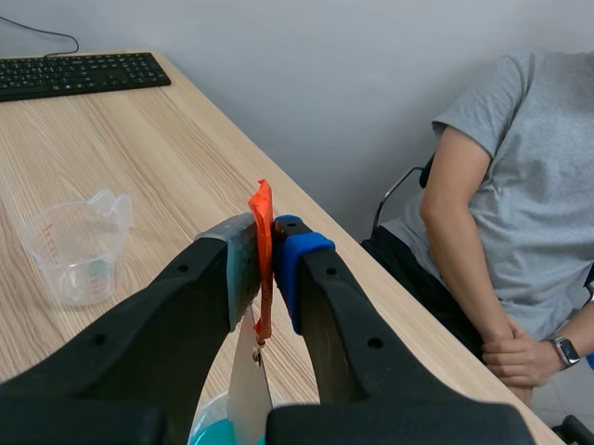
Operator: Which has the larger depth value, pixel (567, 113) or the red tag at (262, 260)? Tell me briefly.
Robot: I think pixel (567, 113).
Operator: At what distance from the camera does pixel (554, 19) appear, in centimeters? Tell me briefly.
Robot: 77.1 cm from the camera.
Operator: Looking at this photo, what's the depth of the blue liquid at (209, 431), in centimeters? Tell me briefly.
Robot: 32.5 cm.
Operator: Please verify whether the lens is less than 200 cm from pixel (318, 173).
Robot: Yep.
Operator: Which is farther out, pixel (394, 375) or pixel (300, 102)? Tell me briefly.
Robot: Pixel (300, 102) is further.
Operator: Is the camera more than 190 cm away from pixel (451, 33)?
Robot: Nope.
